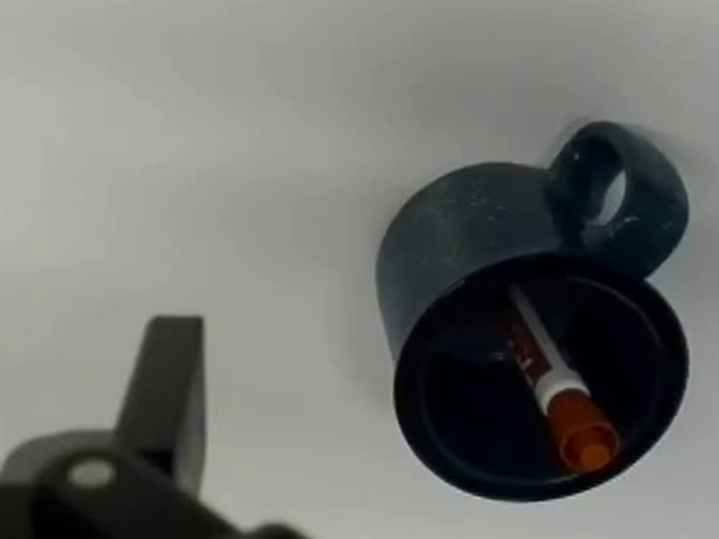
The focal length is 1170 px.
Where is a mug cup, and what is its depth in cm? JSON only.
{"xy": [467, 287], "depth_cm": 38.8}
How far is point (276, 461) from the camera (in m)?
0.523
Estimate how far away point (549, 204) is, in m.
0.425
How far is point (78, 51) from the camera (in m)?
0.434
